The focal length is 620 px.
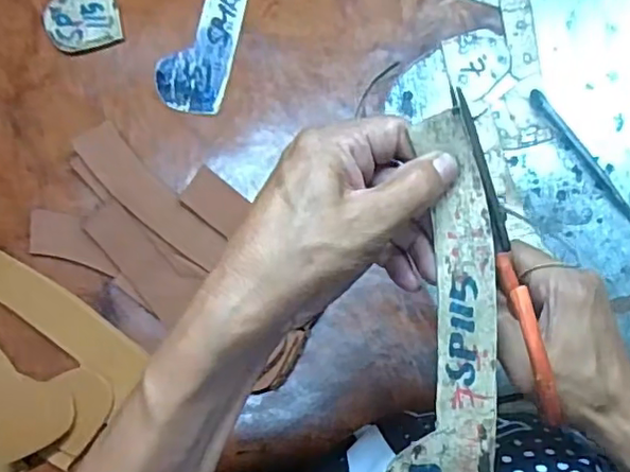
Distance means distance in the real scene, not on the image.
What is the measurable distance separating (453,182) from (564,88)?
262 mm

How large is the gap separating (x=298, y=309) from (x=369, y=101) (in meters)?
0.28

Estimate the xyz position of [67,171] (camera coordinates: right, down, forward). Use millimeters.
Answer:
(-181, -42, 526)

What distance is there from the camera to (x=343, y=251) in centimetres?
27.2

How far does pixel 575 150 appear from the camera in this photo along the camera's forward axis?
500mm

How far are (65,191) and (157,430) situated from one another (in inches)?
11.77

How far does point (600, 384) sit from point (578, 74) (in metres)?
0.31

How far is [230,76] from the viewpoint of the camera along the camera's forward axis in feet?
1.76

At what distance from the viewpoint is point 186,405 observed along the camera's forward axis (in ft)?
0.89

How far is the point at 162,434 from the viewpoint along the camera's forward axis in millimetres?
271

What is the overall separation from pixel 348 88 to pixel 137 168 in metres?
0.17

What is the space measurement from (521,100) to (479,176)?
23.8 centimetres

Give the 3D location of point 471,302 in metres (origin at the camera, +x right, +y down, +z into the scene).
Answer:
(0.079, 0.034, 0.303)

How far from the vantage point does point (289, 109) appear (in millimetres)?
528

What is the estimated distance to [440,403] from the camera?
0.30 metres

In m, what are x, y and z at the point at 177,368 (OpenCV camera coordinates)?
(-0.056, 0.058, 0.270)

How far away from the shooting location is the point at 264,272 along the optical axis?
0.881 ft

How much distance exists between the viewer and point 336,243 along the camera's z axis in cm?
27.0
